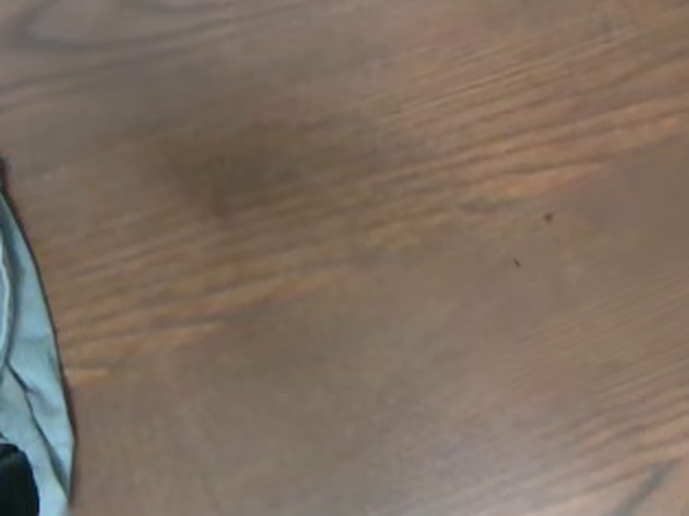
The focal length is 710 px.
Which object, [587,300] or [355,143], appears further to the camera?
[355,143]

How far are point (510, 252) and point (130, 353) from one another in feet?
0.80

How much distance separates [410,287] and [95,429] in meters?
0.20

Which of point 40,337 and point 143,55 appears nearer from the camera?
point 40,337

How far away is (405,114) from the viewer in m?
0.48

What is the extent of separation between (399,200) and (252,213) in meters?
0.10

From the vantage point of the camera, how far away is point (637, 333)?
1.426ft

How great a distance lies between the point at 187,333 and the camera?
1.443ft

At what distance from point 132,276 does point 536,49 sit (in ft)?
1.04

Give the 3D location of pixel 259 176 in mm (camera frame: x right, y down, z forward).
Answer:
(-56, -54, 470)

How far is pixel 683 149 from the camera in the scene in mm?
470

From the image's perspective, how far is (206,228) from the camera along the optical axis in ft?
1.51

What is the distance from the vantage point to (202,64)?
49.5 centimetres

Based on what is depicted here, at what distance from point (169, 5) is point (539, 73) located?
0.27m

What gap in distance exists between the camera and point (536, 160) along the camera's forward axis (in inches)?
18.48

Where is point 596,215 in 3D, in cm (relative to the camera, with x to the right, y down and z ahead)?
(16.4, -2.8, 45.8)

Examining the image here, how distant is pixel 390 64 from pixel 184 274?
0.20 metres

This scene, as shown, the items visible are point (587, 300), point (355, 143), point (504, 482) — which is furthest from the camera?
point (355, 143)

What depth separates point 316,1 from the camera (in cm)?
50.9

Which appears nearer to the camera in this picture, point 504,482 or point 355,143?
point 504,482

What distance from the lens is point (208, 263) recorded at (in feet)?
1.49

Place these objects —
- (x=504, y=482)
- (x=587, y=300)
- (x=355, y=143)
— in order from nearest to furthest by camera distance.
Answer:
(x=504, y=482) < (x=587, y=300) < (x=355, y=143)

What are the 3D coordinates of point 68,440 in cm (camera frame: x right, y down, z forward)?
(-15.4, 10.2, 40.8)
